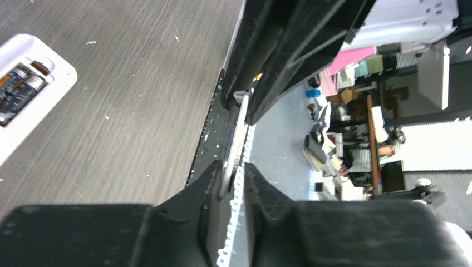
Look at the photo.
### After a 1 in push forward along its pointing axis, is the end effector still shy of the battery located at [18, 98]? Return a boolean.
True

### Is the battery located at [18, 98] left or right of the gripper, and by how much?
Roughly 6.1 in left.

